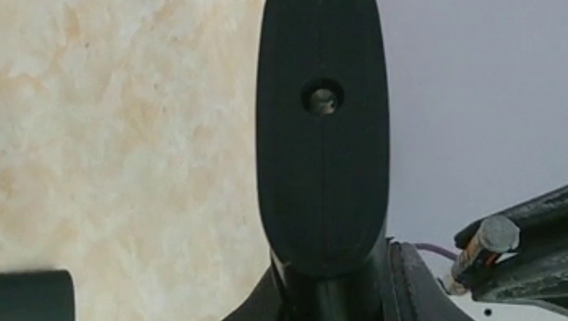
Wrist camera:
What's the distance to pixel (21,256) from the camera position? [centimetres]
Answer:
Roughly 37.4 centimetres from the viewpoint.
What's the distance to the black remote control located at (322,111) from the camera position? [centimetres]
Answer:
Roughly 8.3 centimetres from the viewpoint.
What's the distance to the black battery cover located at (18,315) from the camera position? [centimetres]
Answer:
Roughly 35.5 centimetres from the viewpoint.
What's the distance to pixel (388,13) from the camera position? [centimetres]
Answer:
Roughly 85.3 centimetres from the viewpoint.
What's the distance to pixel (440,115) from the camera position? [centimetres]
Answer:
Roughly 87.3 centimetres from the viewpoint.
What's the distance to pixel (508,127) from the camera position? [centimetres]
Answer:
Roughly 84.8 centimetres from the viewpoint.
